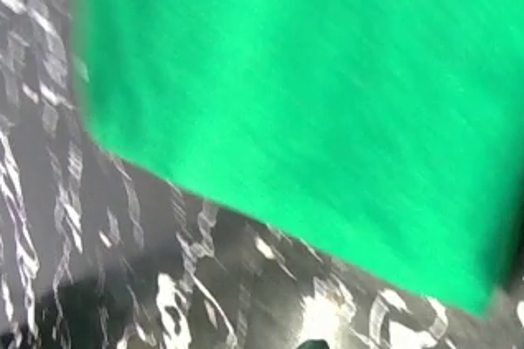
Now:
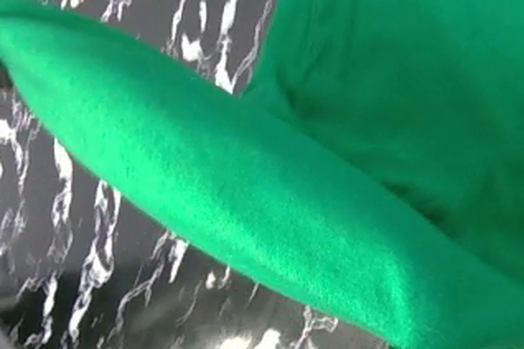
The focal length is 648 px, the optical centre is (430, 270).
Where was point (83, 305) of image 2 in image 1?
[41, 305]
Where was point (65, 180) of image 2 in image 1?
out of view
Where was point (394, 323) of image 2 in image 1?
moved
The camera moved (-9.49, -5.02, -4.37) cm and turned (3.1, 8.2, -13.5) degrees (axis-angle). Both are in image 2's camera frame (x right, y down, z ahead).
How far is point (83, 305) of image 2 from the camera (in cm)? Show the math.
Same point in image 1: (41, 305)
Lens distortion: small
Corrected for the turn = (41, 305) rotated by (-3.1, -8.2, 13.5) degrees = (-99, 232)
Disparity in x = -99 - 83 = -182 px
Pixels from centre = -99 - 430 = -529 px
Depth = (focal length * move right - pixels from centre * move ahead) / disparity = (648 * (-9.49) - (-529) * (-4.37)) / (-182) = (-6149.52 - 2311.73) / (-182) = -8461.25 / (-182) = 46.5 cm
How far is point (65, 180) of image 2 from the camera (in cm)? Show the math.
Same point in image 1: out of view, so can't triangulate
Depth ≈ 44.5 cm
